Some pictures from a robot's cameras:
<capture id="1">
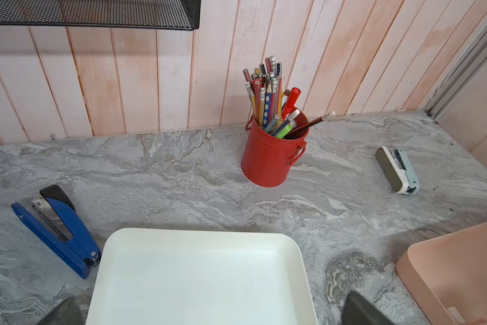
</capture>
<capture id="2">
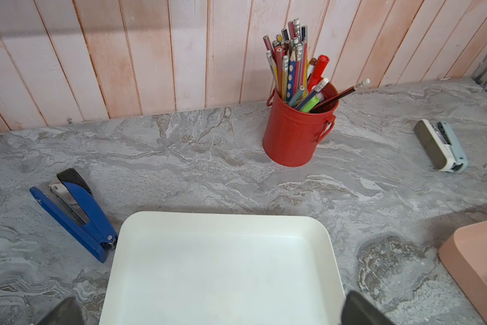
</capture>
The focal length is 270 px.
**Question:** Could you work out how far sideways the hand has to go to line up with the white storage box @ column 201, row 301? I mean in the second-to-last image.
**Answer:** 1.4 centimetres to the left

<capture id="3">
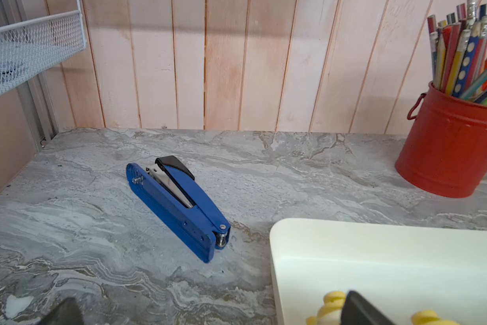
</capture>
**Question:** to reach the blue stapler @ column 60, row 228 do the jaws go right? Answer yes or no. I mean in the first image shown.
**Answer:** no

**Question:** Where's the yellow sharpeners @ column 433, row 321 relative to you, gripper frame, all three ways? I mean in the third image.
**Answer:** 12.0 centimetres to the right, 5.1 centimetres down, 2.7 centimetres forward

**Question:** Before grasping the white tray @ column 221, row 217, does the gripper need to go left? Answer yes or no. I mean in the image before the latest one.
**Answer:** no

